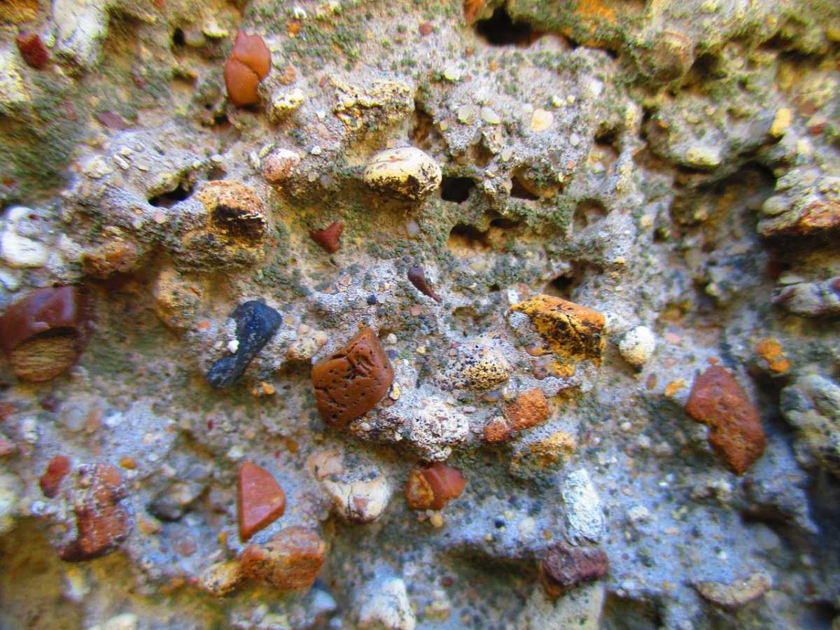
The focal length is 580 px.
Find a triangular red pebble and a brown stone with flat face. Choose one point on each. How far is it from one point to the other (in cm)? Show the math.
Triangular red pebble: pixel (257, 500), depth ≈ 12.1 cm
Brown stone with flat face: pixel (727, 418), depth ≈ 12.7 cm
Gap across the image ≈ 10.2 cm
Depth gap = 12.7 - 12.1 = 0.6 cm
Distance = sqrt(gap across the image^2 + depth gap^2) = sqrt(10.2^2 + 0.6^2) = 10.2 cm
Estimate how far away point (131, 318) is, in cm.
12.1
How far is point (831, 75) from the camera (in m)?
0.133
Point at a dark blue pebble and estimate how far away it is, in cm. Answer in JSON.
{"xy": [248, 340], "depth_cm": 11.8}
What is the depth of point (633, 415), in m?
0.134
